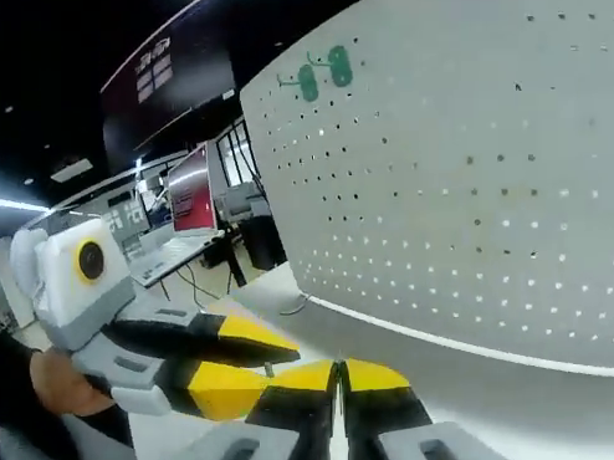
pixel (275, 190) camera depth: 39.7 cm
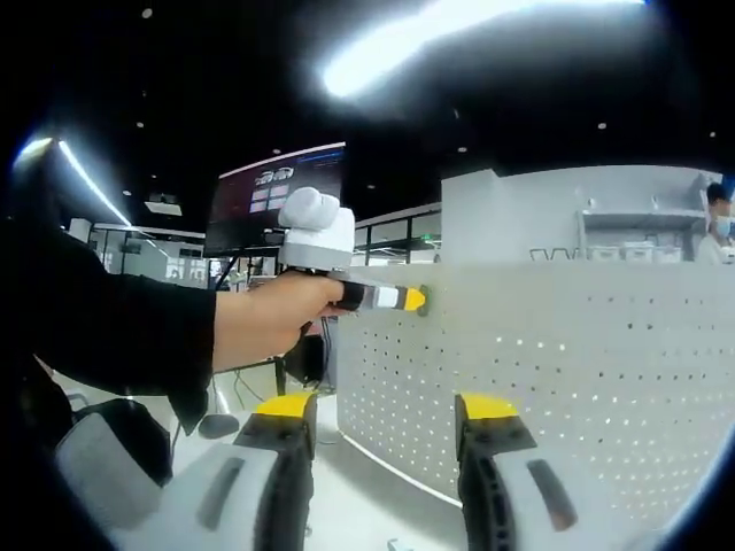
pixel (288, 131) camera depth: 222.9 cm
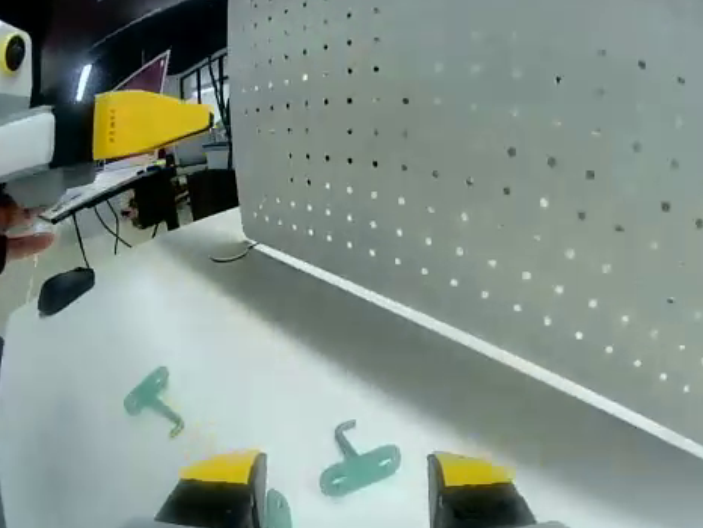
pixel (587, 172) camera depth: 14.1 cm
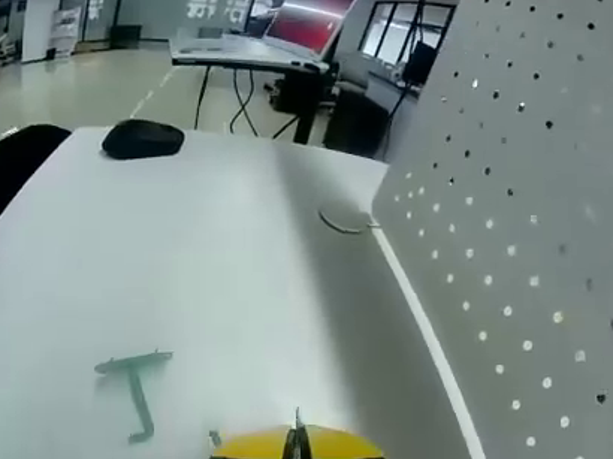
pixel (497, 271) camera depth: 17.3 cm
